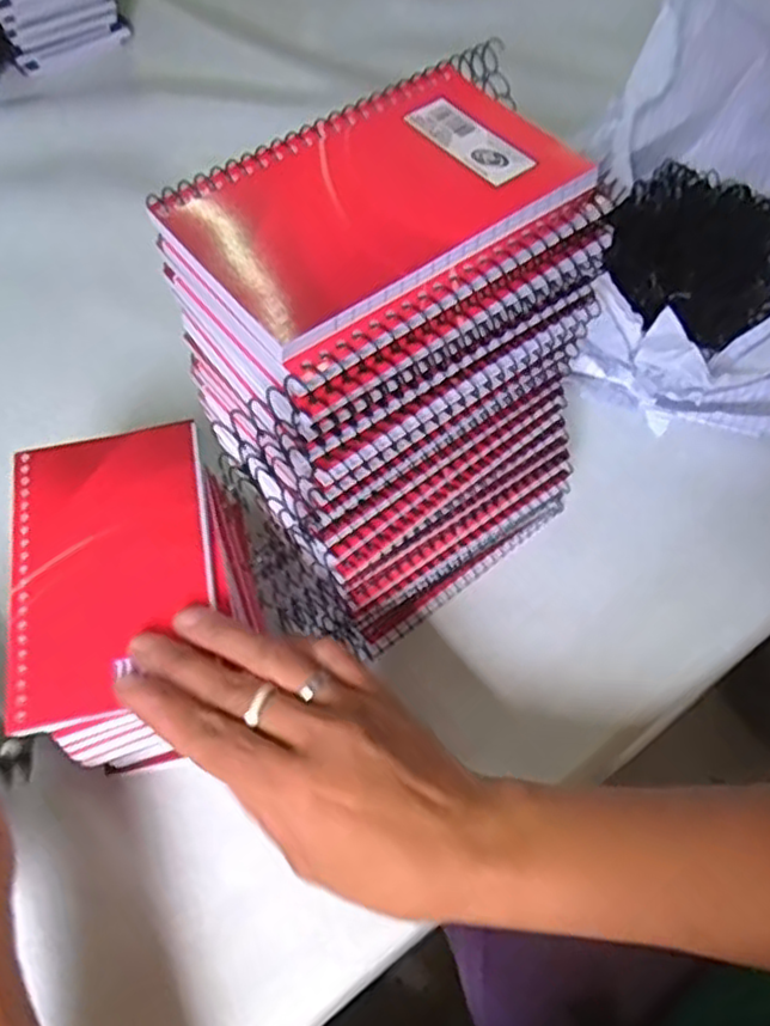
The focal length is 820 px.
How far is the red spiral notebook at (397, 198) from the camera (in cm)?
27.2
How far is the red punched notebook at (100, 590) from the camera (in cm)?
34.1
